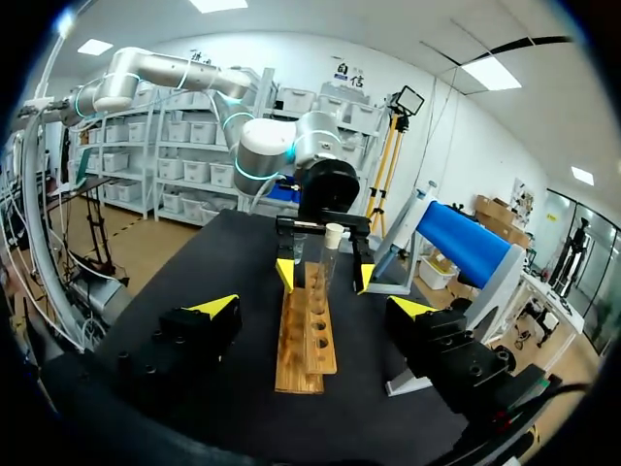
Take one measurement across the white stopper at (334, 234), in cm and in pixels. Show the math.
Real size ≈ 3.0 cm
Edge pixels: (333, 249), (335, 224)
Apparent size = √((335 - 333)² + (249 - 224)²) = 25 px
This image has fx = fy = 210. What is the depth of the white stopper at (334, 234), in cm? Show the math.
Depth = focal length × real size / apparent size = 210 × 3.0 / 25 = 25.2 cm
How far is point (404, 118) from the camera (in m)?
1.662
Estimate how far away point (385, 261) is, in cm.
39.9
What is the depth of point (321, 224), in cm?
28.6
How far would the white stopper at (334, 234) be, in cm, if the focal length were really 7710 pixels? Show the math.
Depth = focal length × real size / apparent size = 7710 × 3.0 / 25 = 925.2 cm
